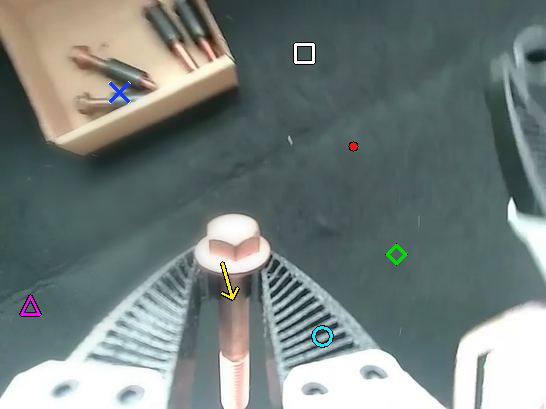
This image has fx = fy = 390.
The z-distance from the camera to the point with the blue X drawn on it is 35 cm.
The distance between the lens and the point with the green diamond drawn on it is 32 cm.
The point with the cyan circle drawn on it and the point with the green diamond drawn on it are 25 cm apart.
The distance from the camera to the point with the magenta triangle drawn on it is 32 cm.
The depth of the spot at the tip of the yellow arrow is 12 cm.
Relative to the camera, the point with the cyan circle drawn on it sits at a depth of 9 cm.
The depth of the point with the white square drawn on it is 35 cm.
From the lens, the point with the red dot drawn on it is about 34 cm away.
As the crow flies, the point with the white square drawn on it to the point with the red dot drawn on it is 10 cm.
